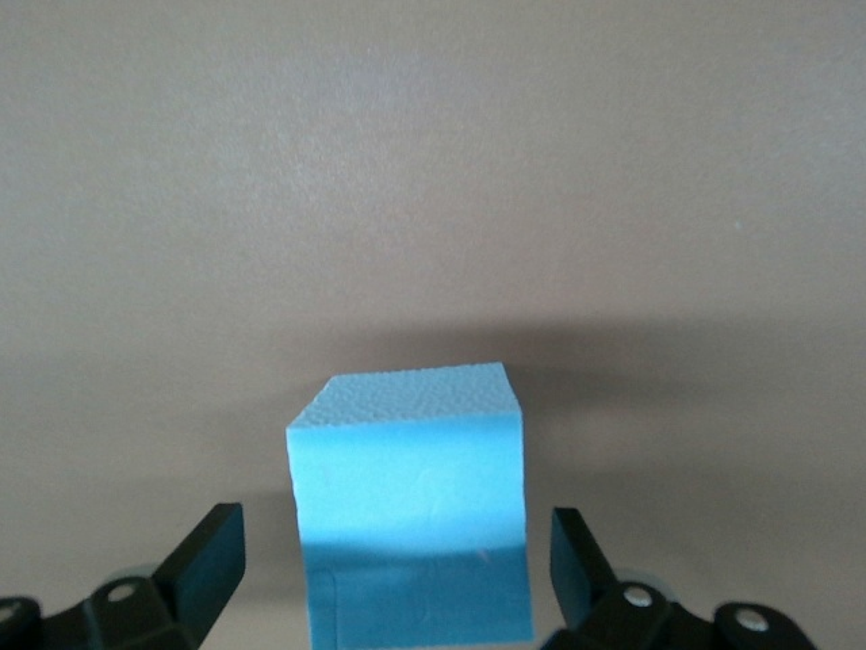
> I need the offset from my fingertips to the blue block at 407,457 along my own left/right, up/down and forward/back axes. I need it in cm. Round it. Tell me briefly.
Estimate: 0 cm right, 3 cm up and 3 cm back.
